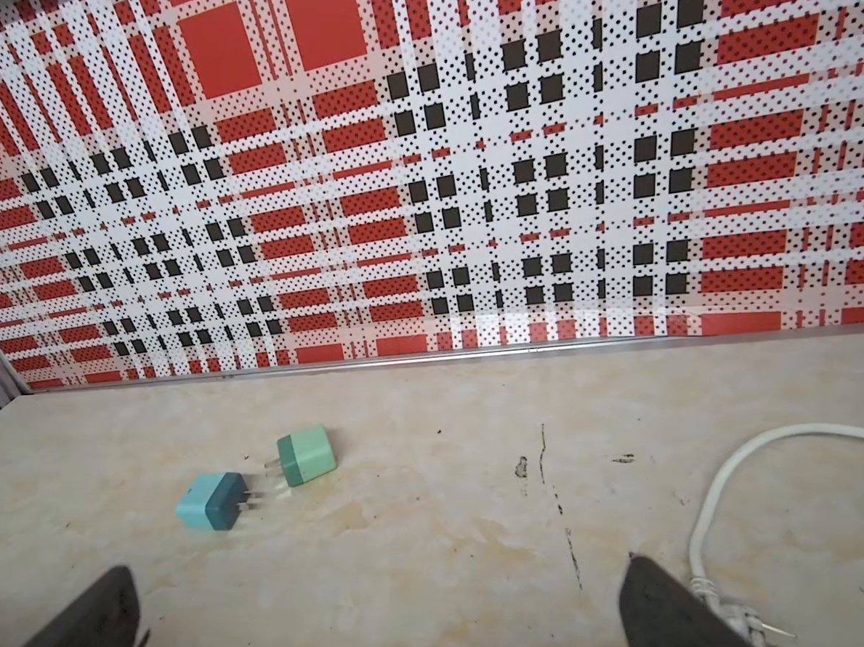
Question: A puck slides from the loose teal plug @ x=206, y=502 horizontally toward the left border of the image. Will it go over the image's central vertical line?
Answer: no

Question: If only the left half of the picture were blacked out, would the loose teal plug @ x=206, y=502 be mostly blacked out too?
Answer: yes

